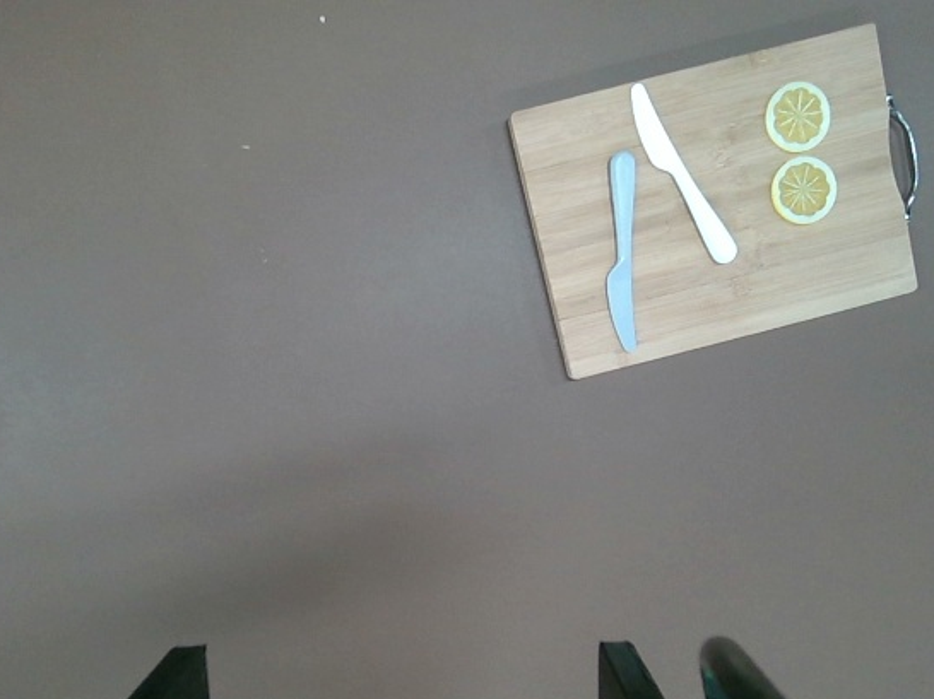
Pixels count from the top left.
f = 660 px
How far off is the cutting board from whoever took this picture, in inches? Reply in plain English.
Roughly 23.6 in from the viewpoint.
I need the width of the cutting board. [inches] Reply in plain English.
Something like 13.0 in.
